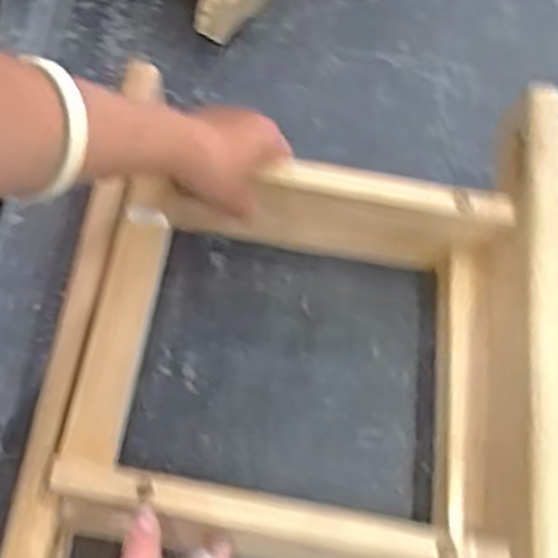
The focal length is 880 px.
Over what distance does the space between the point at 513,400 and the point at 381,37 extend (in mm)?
423

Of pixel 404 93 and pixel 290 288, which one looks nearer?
pixel 290 288

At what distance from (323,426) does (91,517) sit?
19.5 centimetres

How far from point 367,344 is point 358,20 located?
393 millimetres

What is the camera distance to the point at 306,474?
66.9 centimetres

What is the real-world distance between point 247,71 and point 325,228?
0.223 meters

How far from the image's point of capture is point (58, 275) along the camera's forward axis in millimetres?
730

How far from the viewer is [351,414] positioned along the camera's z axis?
696 millimetres

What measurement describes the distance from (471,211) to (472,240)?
3.1 centimetres

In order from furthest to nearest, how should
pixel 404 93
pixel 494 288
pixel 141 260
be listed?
pixel 404 93
pixel 494 288
pixel 141 260

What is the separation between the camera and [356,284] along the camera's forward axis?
749 mm

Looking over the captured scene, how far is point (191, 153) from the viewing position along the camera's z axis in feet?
2.016

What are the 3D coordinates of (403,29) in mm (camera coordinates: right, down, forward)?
(127, -259, 942)

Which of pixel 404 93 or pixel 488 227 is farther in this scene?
pixel 404 93

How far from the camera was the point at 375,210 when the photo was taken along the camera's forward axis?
70.8cm

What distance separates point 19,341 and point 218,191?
202mm

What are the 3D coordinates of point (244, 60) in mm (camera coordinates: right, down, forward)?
(-35, -220, 891)

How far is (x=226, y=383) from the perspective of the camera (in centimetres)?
70.0

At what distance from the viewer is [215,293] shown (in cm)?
74.3

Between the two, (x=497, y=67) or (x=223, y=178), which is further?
(x=497, y=67)

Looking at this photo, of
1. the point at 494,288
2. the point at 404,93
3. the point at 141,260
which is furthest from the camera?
the point at 404,93

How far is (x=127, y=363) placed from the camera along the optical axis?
60.9 cm

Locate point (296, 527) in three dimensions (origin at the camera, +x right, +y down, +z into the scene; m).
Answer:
(0.010, 0.154, 0.549)
